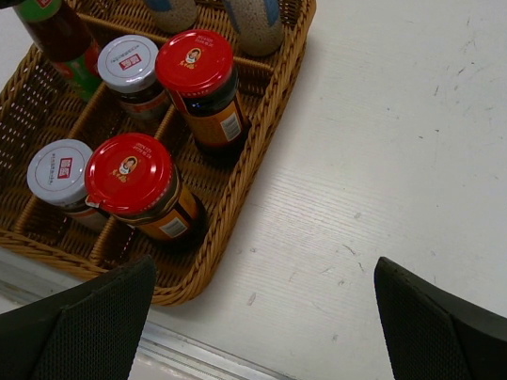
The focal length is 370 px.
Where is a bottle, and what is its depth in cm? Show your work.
Position in the image: (55, 27)
Opposite edges: (47, 57), (86, 26)
Size in the image = √((86 − 47)² + (57 − 26)²) = 50 px
Actual size ≈ 5.0 cm
Distance from the camera = focal length × actual size ÷ size in the image = 370 × 5.0 ÷ 50 = 37.0 cm
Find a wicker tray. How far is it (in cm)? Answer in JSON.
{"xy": [35, 112], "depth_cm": 43.4}
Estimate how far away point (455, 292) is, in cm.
37.5
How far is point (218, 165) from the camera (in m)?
0.416
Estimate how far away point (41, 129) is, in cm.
44.5
